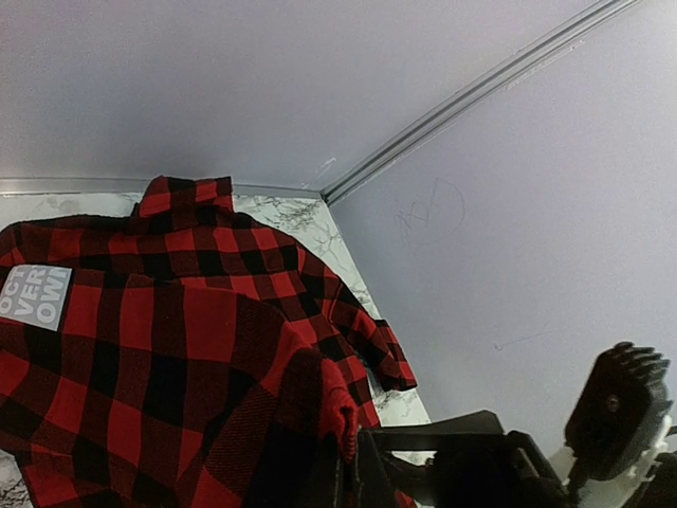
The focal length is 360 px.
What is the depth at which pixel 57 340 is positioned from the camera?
203 millimetres

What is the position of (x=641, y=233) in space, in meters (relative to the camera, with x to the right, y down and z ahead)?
(0.503, -0.047, 0.461)

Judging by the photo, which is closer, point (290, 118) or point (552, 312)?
point (290, 118)

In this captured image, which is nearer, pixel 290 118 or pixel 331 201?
pixel 290 118

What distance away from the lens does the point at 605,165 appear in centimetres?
48.9

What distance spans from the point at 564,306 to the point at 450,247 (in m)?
0.248

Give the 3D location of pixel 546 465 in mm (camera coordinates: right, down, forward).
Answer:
(106, 108, 147)

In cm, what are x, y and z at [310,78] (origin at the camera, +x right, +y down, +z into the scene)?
(-4.5, -23.3, 41.5)

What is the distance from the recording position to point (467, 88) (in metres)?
0.592

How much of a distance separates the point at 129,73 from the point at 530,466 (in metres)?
0.440

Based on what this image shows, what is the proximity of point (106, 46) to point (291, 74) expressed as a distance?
0.222 meters

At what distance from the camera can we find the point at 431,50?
1.470 feet

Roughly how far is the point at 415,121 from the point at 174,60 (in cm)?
48.1

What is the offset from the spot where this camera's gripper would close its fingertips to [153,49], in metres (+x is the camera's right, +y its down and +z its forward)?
(-0.181, -0.252, 0.169)

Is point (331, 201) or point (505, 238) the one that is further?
point (331, 201)

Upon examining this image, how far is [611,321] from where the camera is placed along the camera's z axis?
0.501 meters

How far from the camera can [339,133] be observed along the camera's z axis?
0.581m

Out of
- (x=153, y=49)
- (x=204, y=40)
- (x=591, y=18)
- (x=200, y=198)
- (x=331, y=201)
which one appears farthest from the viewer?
(x=331, y=201)

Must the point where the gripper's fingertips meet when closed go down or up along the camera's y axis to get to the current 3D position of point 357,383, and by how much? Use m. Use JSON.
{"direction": "down", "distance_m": 0.141}

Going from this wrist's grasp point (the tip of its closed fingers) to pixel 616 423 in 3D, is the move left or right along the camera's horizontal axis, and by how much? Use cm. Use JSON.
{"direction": "right", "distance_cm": 10.4}

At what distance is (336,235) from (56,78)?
575 millimetres

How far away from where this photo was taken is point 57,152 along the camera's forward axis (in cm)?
30.0

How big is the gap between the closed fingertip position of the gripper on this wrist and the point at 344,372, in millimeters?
459

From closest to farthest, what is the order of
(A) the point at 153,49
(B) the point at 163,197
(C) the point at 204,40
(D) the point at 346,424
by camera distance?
(D) the point at 346,424 → (A) the point at 153,49 → (C) the point at 204,40 → (B) the point at 163,197

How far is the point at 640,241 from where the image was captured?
1.519 ft

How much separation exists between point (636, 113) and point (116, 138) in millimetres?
786

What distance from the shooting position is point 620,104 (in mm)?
456
